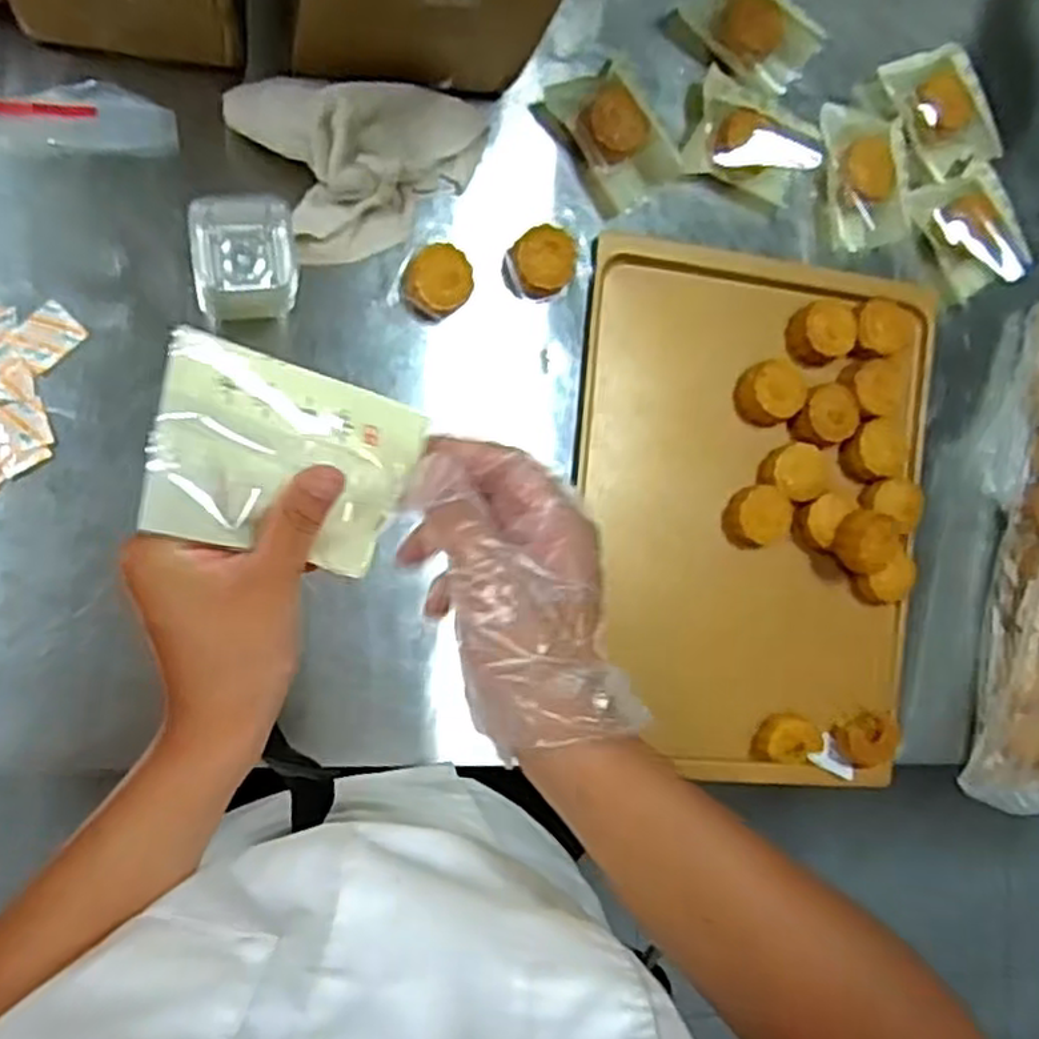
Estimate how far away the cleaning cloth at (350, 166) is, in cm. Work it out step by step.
Endpoints: (223, 121), (494, 121)
Physical size ≈ 19.5 cm
Size in pixels = 494 - 223 = 271 px
Focal length ≈ 880 px
Depth = focal length × physical size / size in pixels = 880 × 19.5 / 271 = 63.3 cm
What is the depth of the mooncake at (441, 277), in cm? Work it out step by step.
Endpoints: (437, 242), (437, 322)
Physical size ≈ 6.1 cm
Size in pixels = 322 - 242 = 80 px
Depth = focal length × physical size / size in pixels = 880 × 6.1 / 80 = 67.1 cm
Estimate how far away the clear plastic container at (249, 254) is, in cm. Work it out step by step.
Endpoints: (242, 195), (242, 324)
Physical size ≈ 9.0 cm
Size in pixels = 324 - 195 = 129 px
Depth = focal length × physical size / size in pixels = 880 × 9.0 / 129 = 61.4 cm
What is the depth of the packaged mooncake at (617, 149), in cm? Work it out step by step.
Endpoints: (571, 79), (647, 200)
Physical size ≈ 11.2 cm
Size in pixels = √((647 - 571)² + (200 - 79)²) = 143 px
Depth = focal length × physical size / size in pixels = 880 × 11.2 / 143 = 68.9 cm
